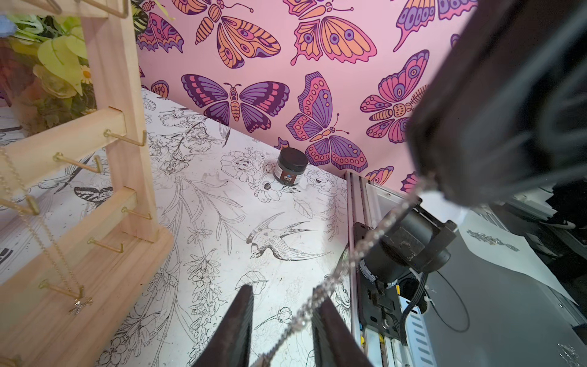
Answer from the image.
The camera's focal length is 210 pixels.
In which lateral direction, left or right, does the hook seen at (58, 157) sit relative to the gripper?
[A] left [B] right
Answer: A
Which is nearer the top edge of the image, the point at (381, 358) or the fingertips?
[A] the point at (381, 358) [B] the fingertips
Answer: B
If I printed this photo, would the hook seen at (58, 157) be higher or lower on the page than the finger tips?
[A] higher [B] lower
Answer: A
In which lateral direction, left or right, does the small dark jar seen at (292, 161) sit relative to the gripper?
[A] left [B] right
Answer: B
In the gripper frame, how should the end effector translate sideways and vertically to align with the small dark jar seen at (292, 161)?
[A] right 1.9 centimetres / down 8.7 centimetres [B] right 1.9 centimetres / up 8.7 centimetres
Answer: A
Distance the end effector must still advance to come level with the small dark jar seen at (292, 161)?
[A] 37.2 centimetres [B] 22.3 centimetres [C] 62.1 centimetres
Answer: A
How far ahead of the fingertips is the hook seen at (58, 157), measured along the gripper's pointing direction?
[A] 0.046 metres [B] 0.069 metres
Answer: B
